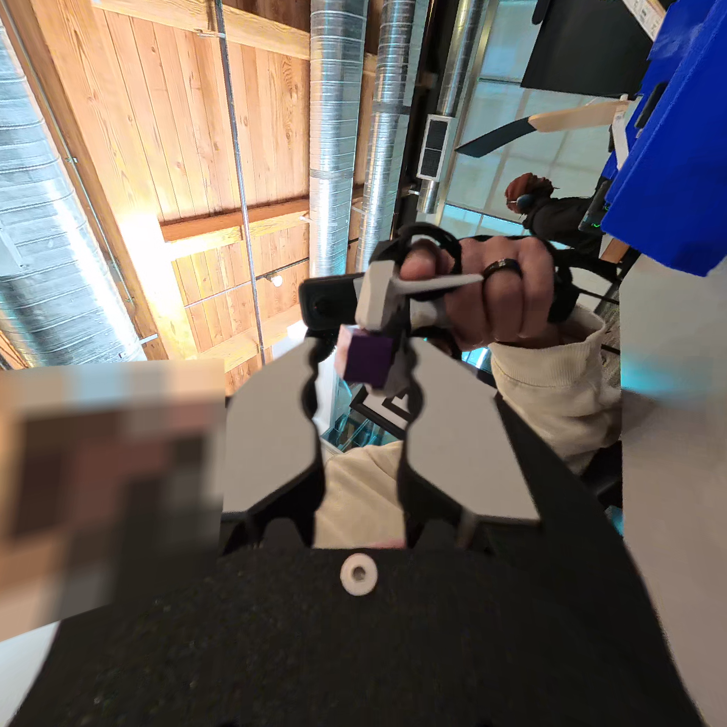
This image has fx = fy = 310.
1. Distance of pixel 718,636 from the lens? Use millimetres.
About 120 millimetres
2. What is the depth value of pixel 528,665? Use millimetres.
About 41 millimetres
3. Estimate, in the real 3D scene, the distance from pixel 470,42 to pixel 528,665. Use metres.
About 5.037 metres
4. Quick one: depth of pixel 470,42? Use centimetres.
About 337.7 centimetres
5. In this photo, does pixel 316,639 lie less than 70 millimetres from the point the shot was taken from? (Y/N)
Y
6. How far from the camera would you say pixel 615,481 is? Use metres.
About 0.315 metres
